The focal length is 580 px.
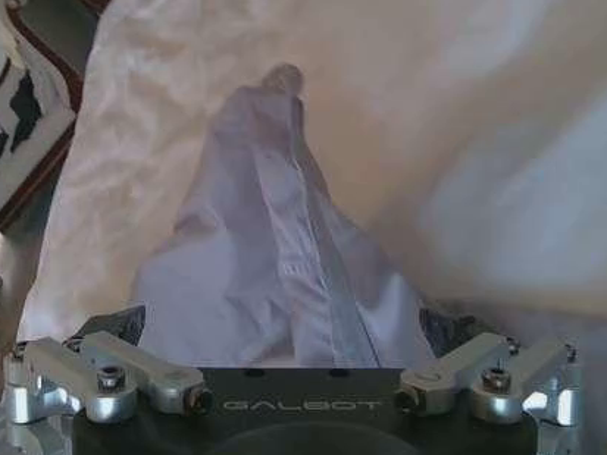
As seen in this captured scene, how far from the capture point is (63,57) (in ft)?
9.009

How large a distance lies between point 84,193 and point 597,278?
71.6 centimetres

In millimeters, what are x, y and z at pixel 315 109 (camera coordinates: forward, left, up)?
(472, -9, 98)

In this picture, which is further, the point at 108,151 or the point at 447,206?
the point at 108,151

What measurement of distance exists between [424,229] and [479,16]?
0.151 metres

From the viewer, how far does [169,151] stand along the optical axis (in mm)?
626

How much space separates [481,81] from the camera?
0.348 meters

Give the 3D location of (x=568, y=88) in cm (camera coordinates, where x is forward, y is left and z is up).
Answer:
(29.8, -13.4, 7.1)

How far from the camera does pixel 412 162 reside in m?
0.360

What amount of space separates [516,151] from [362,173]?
111mm

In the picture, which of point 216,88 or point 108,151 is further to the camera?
point 108,151

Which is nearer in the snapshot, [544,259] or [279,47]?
[544,259]

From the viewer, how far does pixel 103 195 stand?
0.732m

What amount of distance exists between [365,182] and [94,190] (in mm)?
519

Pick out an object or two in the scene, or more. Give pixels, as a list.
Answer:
- grey fabric (275, 256)

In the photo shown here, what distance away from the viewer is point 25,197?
3.283 m

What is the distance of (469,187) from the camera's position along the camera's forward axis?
0.318 metres

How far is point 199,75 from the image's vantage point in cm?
68.1
